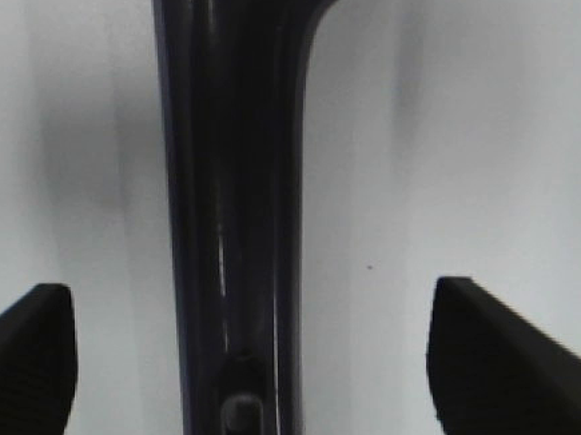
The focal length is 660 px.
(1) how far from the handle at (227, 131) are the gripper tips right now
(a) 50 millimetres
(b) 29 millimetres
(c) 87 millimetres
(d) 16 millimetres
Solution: a
